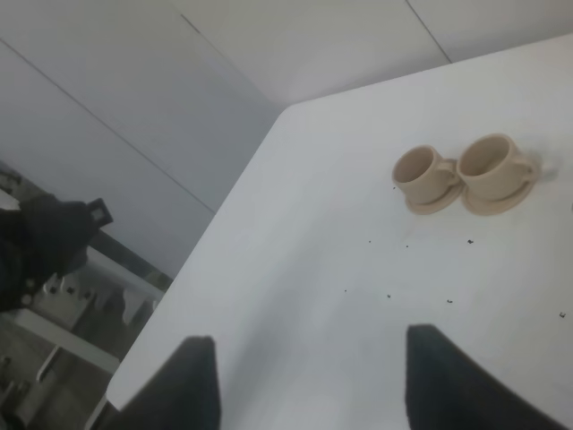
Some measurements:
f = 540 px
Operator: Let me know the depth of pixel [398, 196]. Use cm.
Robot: The depth is 65.0 cm.
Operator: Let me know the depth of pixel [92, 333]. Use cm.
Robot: The depth is 321.2 cm.
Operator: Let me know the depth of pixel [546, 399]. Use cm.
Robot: The depth is 39.1 cm.
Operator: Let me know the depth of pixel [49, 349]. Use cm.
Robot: The depth is 353.4 cm.
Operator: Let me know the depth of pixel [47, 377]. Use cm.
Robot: The depth is 344.6 cm.
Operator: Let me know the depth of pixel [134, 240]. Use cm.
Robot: The depth is 227.7 cm.
